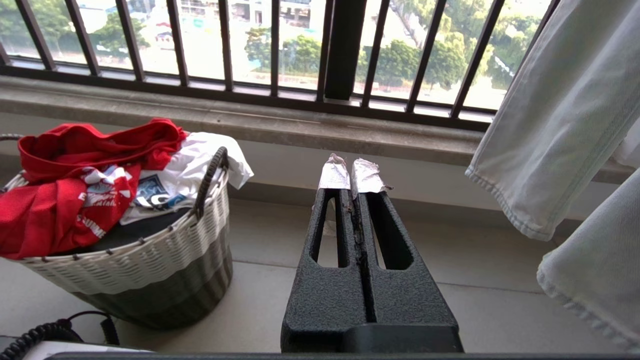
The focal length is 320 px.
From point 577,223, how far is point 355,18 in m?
0.925

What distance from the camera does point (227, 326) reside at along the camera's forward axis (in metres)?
0.759

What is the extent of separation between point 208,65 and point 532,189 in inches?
33.35

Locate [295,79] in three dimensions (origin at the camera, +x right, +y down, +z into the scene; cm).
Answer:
(-7.3, -29.8, 95.5)

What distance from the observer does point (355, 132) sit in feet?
2.985

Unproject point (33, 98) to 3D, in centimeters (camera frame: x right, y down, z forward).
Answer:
(-79.5, -22.9, 90.0)

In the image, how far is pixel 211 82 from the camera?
93.8cm

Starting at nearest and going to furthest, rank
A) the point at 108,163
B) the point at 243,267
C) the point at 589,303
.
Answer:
the point at 589,303, the point at 108,163, the point at 243,267

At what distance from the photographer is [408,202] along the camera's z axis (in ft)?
3.347

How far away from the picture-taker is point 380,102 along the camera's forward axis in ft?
3.075

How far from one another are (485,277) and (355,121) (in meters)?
0.576

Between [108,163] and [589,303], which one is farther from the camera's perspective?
[108,163]

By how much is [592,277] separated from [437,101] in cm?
71.4

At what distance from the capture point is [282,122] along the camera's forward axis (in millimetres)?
921

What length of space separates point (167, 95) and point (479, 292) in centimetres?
103.5

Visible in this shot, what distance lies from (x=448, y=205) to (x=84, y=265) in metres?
0.922

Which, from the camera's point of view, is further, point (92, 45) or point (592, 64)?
point (92, 45)

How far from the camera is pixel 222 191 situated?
60.6 cm

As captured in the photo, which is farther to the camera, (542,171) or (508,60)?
(508,60)

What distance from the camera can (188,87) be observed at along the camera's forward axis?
918 mm

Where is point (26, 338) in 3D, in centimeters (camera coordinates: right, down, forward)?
(-39.8, 21.3, 44.1)

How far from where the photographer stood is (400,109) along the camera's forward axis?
92.1cm

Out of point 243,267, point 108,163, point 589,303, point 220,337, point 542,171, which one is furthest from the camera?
point 243,267
